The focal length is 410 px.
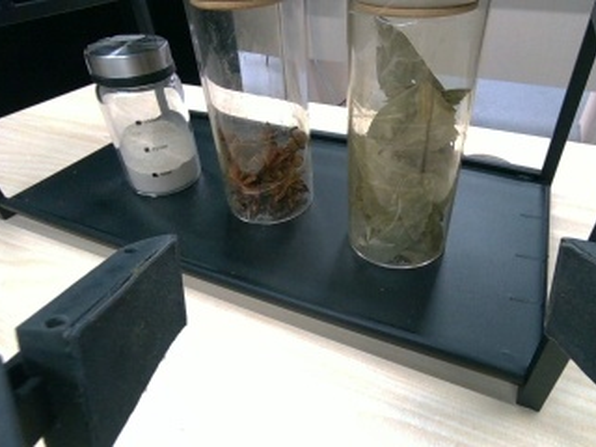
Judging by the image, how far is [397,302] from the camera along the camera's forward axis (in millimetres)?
226

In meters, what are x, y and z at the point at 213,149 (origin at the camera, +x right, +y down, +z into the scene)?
(-0.079, -0.069, 0.388)

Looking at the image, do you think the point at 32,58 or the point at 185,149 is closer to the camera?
the point at 185,149

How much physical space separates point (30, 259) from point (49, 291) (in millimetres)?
43

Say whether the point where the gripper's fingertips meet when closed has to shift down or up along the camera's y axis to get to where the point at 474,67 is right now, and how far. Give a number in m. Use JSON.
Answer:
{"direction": "up", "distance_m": 0.081}

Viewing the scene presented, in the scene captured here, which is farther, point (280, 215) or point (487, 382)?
point (280, 215)

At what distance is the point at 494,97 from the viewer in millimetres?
2116

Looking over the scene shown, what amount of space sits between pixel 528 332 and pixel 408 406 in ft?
0.248

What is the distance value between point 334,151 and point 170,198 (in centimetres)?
14.7

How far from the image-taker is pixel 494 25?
4.255 feet

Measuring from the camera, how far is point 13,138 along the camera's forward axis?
1.510 feet

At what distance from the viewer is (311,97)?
72.09 inches

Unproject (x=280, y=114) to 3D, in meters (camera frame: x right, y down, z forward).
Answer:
(-0.010, -0.066, 0.247)

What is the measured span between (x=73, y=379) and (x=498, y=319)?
0.207m

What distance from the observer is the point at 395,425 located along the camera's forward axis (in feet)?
0.591

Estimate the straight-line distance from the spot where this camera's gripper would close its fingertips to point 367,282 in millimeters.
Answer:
134

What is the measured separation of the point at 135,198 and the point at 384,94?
22.7 cm

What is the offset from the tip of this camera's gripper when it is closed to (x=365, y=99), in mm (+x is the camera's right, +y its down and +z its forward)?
(16, -69, 82)

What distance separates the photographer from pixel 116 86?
10.87 inches

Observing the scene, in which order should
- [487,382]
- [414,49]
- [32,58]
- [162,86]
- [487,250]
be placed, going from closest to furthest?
[414,49]
[487,382]
[487,250]
[162,86]
[32,58]

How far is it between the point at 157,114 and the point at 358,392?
22.6 cm

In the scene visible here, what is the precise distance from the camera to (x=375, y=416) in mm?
184

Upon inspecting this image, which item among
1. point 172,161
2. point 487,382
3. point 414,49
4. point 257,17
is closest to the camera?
point 414,49

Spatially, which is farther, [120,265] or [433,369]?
[433,369]

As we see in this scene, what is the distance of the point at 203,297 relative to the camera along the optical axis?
0.252 m

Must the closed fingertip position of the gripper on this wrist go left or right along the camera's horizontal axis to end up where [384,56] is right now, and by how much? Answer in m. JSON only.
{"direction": "right", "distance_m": 0.022}

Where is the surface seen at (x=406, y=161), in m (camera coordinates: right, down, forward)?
(0.055, -0.031, 0.201)
